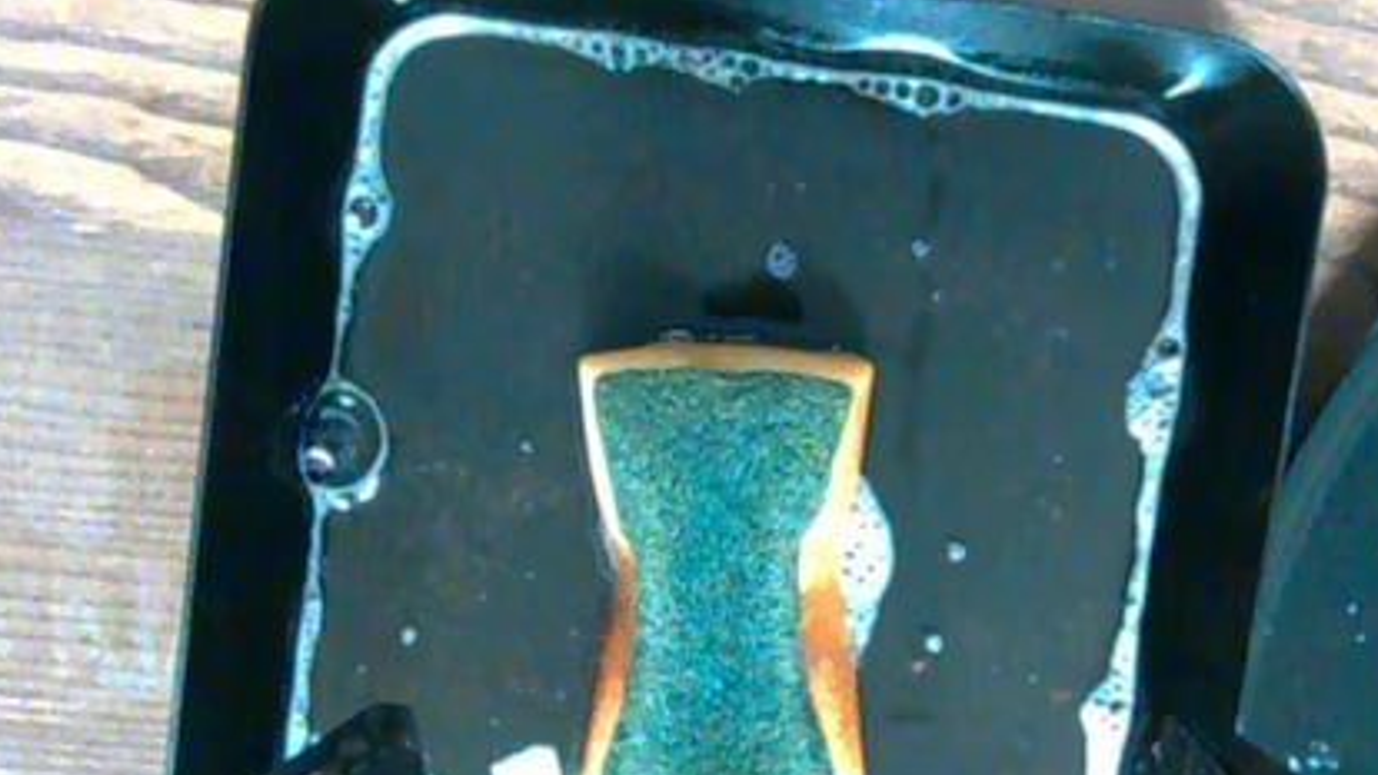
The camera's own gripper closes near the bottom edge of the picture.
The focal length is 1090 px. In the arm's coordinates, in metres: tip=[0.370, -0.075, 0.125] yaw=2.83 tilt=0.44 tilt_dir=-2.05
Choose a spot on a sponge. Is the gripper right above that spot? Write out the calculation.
Sponge: pixel (727, 593)
Where the gripper would land: (737, 560)
Error right in the picture ≈ -0.001 m
Error up in the picture ≈ -0.006 m
Picture right, in the arm's axes = (cos(yaw), sin(yaw)) = (cos(2.83), sin(2.83)) = (-0.952, 0.307)
Picture up, in the arm's axes = (-sin(yaw), cos(yaw)) = (-0.307, -0.952)
Move = error right × picture right + error up × picture up = -0.001 × (-0.952, 0.307) + (-0.006) × (-0.307, -0.952) = (0.003, 0.005) m
Target = tip + move = (0.370, -0.075) + (0.003, 0.005) = (0.373, -0.070) m
Length of the move = √(0.003² + 0.005²) = 0.006 m
Lined up (within 0.02 m)? 0.006 < 0.02, so yes
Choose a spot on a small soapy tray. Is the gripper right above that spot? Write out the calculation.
Small soapy tray: pixel (244, 384)
Where the gripper would land: (737, 560)
Error right in the picture ≈ -0.085 m
Error up in the picture ≈ 0.032 m
Picture right, in the arm's axes = (cos(yaw), sin(yaw)) = (cos(2.83), sin(2.83)) = (-0.952, 0.307)
Picture up, in the arm's axes = (-sin(yaw), cos(yaw)) = (-0.307, -0.952)
Move = error right × picture right + error up × picture up = -0.085 × (-0.952, 0.307) + 0.032 × (-0.307, -0.952) = (0.071, -0.057) m
Target = tip + move = (0.370, -0.075) + (0.071, -0.057) = (0.441, -0.132) m
Length of the move = √(0.071² + (-0.057)²) = 0.091 m
Lined up (within 0.02 m)? 0.091 ≥ 0.02, so no
